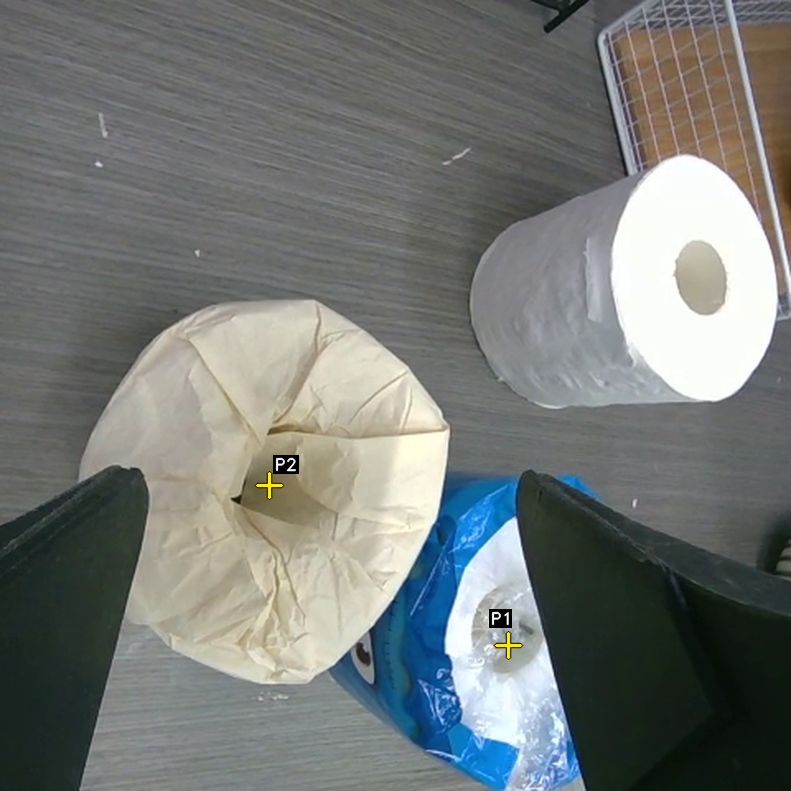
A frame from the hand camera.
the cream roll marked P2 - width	10.4 cm.
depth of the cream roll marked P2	20.6 cm.
